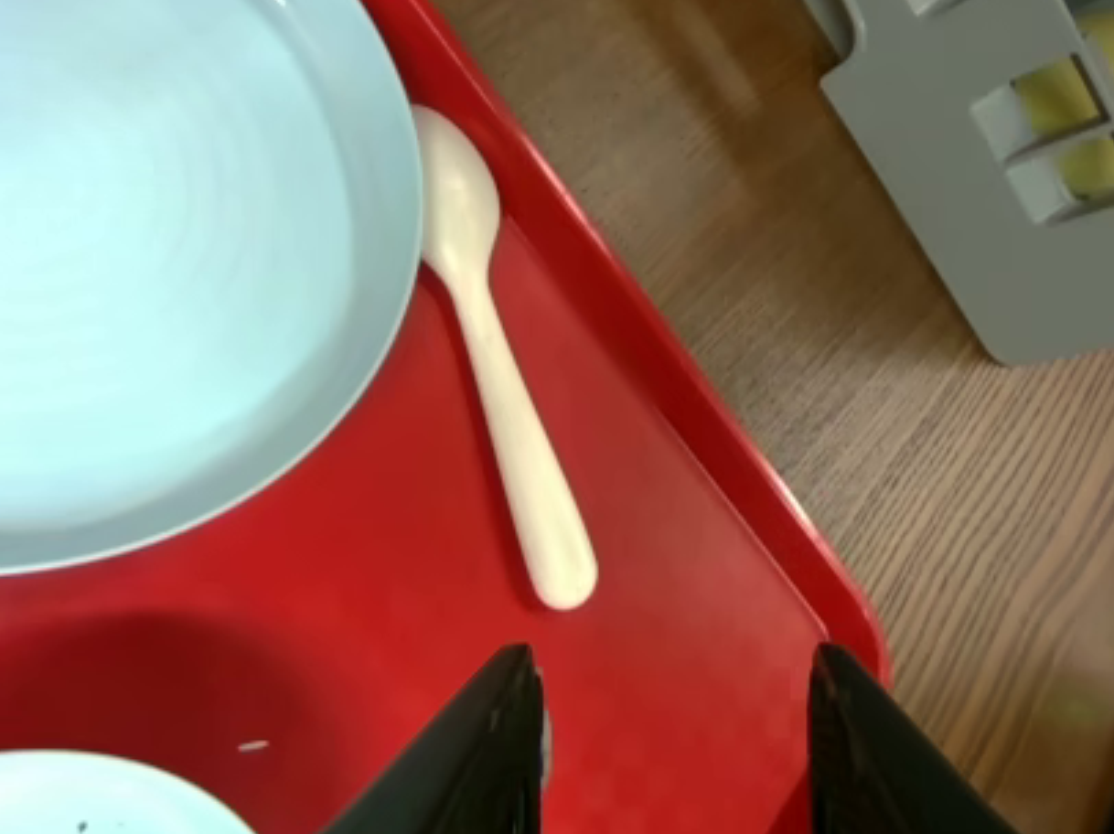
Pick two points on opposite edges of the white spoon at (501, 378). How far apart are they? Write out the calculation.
Actual size ≈ 15.3 cm
Endpoints: (429, 110), (563, 608)
Apparent size = √((563 - 429)² + (608 - 110)²) = 516 px
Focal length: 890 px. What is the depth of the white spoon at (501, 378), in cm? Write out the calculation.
Depth = focal length × actual size / apparent size = 890 × 15.3 / 516 = 26.4 cm
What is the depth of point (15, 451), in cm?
20.3
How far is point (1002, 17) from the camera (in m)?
0.307
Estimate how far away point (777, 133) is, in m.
0.354
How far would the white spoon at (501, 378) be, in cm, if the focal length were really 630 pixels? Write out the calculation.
Depth = focal length × actual size / apparent size = 630 × 15.3 / 516 = 18.7 cm
